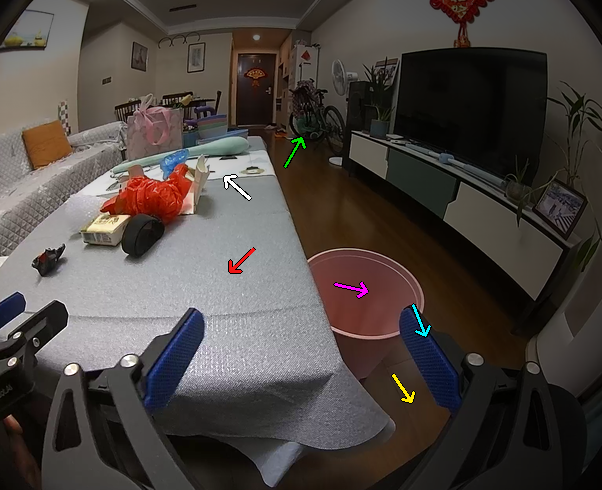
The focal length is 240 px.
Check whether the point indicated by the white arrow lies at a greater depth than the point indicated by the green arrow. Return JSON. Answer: {"answer": false}
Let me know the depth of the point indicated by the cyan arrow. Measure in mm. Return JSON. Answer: {"answer_mm": 80}
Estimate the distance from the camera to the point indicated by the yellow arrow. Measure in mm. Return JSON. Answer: {"answer_mm": 473}
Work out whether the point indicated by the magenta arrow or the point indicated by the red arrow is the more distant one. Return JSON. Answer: {"answer": "point indicated by the magenta arrow"}
